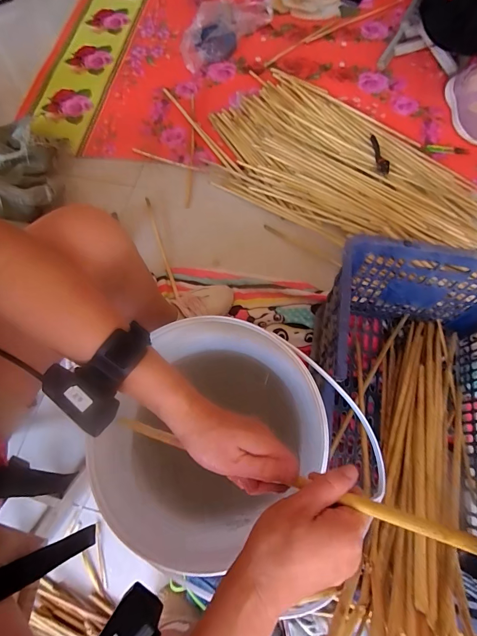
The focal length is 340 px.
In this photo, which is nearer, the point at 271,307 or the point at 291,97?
the point at 271,307

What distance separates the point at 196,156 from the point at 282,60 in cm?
52.4

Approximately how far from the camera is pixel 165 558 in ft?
1.235

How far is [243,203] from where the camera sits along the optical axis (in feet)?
3.095

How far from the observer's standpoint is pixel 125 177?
101.0 cm

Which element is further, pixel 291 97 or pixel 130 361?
pixel 291 97

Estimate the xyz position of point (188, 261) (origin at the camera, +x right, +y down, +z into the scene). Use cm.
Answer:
(-13.3, -15.3, 88.8)

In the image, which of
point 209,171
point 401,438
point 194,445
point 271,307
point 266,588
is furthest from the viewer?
point 209,171

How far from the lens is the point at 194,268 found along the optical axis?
88.3 cm

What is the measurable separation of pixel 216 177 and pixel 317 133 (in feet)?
1.077

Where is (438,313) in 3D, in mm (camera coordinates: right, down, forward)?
(430, -13, 725)

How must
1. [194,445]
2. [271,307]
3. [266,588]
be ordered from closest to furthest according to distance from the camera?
[266,588] → [194,445] → [271,307]

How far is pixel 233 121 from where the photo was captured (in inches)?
40.54

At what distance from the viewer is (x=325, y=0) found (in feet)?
4.218

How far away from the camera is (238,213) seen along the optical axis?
937 mm

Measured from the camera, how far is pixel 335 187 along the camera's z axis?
0.904 m

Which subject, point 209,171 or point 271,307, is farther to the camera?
point 209,171

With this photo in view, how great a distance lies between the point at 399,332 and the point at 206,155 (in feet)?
2.419

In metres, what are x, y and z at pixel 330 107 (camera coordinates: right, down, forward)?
(0.284, -0.656, 1.025)

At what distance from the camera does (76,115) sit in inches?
43.89

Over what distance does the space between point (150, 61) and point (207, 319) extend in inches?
48.71

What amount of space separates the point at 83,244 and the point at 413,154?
981mm

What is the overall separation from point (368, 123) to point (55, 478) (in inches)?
45.84
